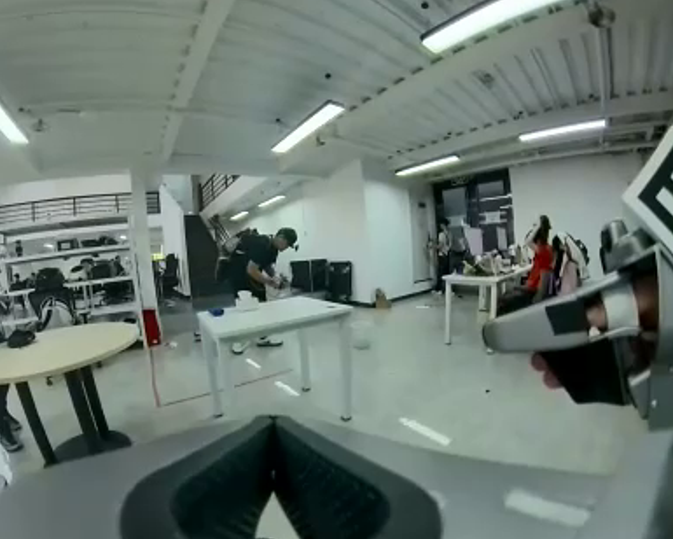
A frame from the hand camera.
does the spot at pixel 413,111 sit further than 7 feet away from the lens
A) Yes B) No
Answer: A) Yes
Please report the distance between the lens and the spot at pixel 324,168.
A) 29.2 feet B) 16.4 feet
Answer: B) 16.4 feet
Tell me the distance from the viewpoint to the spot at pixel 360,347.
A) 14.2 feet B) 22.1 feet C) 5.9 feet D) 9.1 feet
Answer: D) 9.1 feet
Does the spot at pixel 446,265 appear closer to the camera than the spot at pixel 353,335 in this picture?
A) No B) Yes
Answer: A) No
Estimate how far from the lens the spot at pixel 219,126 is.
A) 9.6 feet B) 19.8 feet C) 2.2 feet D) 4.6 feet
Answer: A) 9.6 feet
